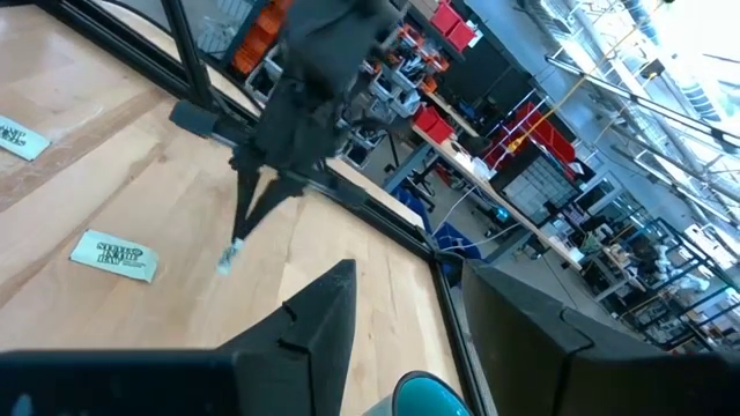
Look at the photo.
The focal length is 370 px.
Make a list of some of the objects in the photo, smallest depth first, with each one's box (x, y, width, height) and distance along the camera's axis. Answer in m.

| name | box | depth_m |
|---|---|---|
| wooden workbench | [0, 6, 460, 409] | 0.391 |
| red plastic bin | [430, 2, 31, 33] | 1.919 |
| red plastic bin | [447, 21, 28, 31] | 1.964 |
| red plastic bin | [414, 106, 27, 26] | 2.156 |
| red plastic bin | [427, 119, 26, 24] | 2.206 |
| wooden workbench | [413, 125, 169, 145] | 2.241 |
| red plastic bin | [256, 3, 30, 33] | 2.297 |
| metal shelving rack | [621, 218, 119, 136] | 4.966 |

